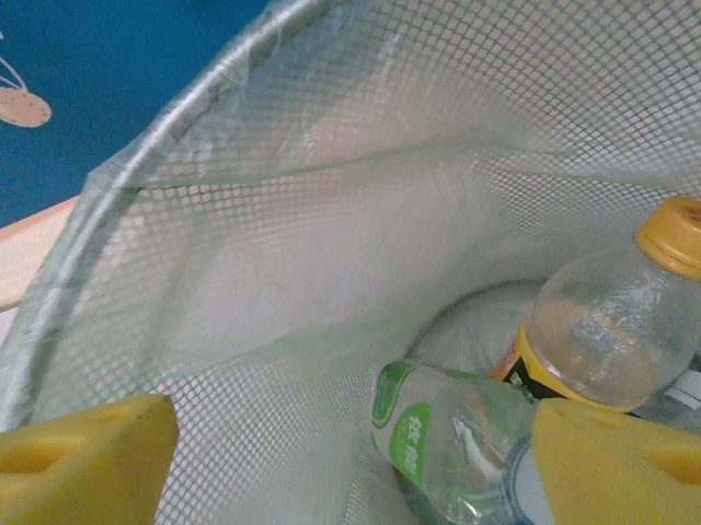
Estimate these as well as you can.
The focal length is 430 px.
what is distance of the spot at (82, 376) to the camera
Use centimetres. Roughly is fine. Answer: Around 11 centimetres.
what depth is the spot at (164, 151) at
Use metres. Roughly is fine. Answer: Approximately 0.11 metres.
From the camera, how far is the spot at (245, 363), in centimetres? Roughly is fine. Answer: Estimated at 16 centimetres.
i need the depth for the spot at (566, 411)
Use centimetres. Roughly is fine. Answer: Close to 8 centimetres.
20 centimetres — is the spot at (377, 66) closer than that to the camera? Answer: Yes.
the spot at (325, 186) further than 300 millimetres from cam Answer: No.
